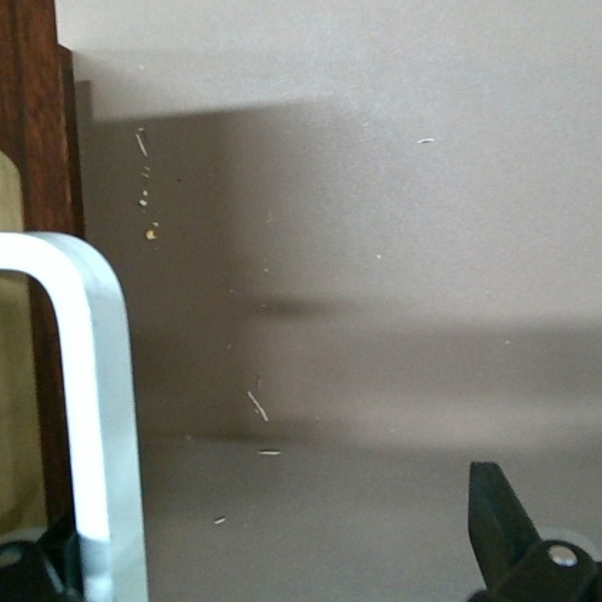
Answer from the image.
Input: Am I to the right of the white handle, meaning I should slide left? (yes/no)
Output: Yes.
